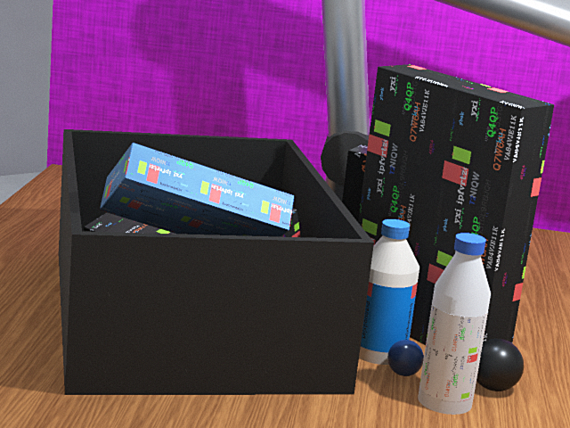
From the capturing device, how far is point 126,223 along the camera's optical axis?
131.6 centimetres

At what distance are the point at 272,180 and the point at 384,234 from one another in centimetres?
30.1

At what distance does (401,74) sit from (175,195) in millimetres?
330

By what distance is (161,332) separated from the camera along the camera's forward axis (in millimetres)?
1138

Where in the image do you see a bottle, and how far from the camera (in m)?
(456, 330), 1.156 m

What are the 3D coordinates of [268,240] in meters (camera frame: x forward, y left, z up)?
(1.129, 0.016, -0.026)

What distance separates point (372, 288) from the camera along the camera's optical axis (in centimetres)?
126.2

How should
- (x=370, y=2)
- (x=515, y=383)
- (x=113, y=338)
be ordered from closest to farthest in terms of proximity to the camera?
(x=113, y=338) → (x=515, y=383) → (x=370, y=2)

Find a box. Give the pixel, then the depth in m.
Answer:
(192, 197), 1.149 m

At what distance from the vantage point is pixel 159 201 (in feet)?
3.82

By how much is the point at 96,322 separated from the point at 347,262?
25.7 cm

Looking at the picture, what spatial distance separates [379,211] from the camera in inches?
54.06

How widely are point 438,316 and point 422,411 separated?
10.2 cm

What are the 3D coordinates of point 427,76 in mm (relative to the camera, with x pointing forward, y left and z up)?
(1316, -164, 158)

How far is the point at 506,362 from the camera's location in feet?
3.99

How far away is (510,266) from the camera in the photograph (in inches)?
49.92

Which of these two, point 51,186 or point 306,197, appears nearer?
point 306,197

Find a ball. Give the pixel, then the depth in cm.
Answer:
[500,365], 121.6 cm

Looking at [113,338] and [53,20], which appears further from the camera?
[53,20]

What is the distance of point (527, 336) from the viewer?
1402 mm
